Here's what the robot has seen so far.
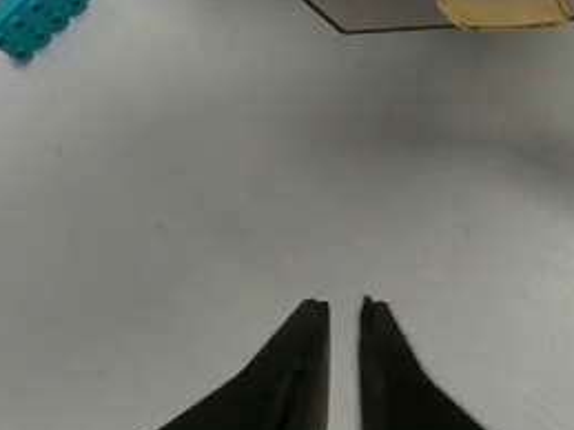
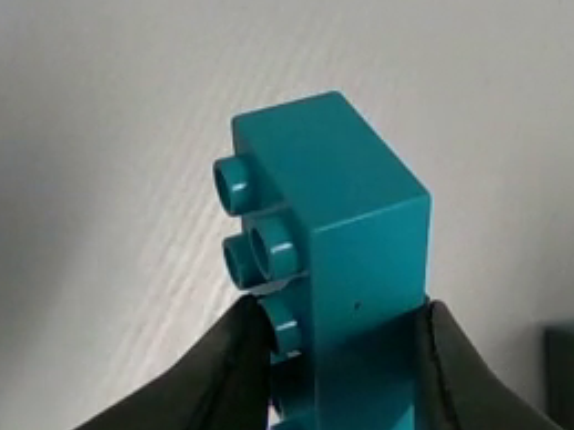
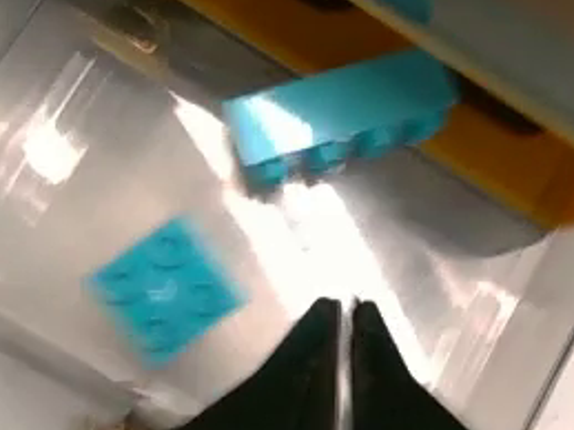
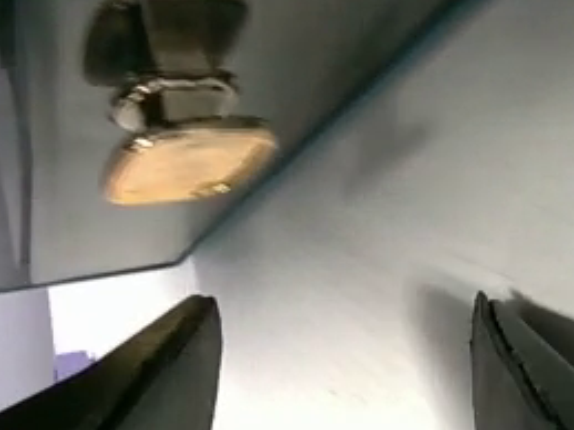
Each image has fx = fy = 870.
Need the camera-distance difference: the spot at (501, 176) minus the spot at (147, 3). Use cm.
It's 2.1 cm deeper.

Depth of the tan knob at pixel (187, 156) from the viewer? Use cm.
That's 15.4 cm.

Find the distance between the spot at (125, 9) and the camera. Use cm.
Approximately 12.2 cm.

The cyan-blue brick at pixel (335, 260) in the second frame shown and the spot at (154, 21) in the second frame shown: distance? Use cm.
It comes to 25.2 cm.

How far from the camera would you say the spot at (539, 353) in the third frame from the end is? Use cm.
The depth is 39.9 cm.

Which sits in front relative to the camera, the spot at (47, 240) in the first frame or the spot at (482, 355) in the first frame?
The spot at (482, 355) in the first frame, by the look of it.

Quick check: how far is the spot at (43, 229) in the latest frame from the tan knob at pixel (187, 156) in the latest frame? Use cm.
Close to 8.0 cm.

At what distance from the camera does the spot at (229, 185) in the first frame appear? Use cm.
It's about 44.8 cm away.

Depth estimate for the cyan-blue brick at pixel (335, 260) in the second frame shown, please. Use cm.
Depth: 12.5 cm.

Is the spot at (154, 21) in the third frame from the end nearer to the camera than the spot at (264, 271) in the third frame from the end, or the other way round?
The closer one is the spot at (264, 271) in the third frame from the end.

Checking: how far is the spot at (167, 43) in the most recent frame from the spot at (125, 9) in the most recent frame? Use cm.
approx 1.3 cm

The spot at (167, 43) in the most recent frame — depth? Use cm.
Depth: 13.4 cm.

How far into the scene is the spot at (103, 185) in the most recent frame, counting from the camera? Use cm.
Its depth is about 18.7 cm.

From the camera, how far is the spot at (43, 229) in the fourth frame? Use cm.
22.1 cm or so.

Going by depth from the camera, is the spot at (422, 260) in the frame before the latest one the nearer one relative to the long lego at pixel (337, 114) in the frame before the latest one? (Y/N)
N

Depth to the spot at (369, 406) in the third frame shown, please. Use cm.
Looks like 9.5 cm.

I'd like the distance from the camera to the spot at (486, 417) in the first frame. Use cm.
Roughly 33.7 cm from the viewpoint.

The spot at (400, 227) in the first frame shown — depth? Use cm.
Around 38.6 cm.

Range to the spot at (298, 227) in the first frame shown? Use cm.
41.6 cm.

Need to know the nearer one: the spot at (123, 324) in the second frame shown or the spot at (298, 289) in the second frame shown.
I'd say the spot at (298, 289) in the second frame shown.

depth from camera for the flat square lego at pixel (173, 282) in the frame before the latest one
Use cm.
Close to 24.3 cm.

